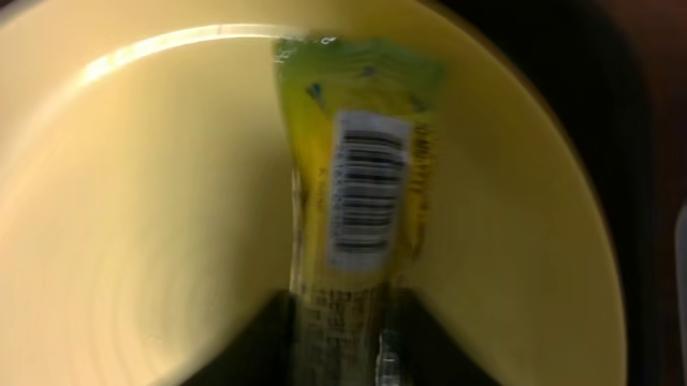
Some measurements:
### Which one is more distant from the lens: the yellow-green snack wrapper located at 365,204 or the round yellow plate located at 141,214?
round yellow plate

### Camera distance of the spot at 502,30 in m? Digits only.
0.102

### The spot at 104,345 is less than 0.045 m from camera, true? True or false?
false

### Work out how far the spot at 104,345 is from the spot at 196,98. Report lengths in m. Digits only.
0.074

### depth from camera for the spot at 34,84
Report lengths in m. Digits only.
0.090

